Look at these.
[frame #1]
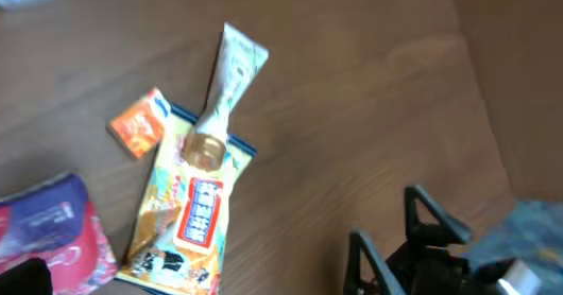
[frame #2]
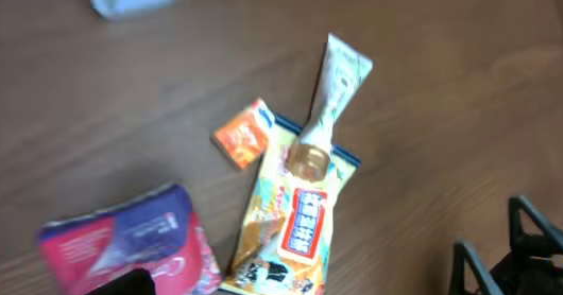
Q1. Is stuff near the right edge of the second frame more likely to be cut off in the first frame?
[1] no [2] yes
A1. [1]

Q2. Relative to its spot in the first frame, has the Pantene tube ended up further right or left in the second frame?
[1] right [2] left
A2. [1]

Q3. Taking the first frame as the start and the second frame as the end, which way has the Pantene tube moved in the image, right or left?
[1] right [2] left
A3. [1]

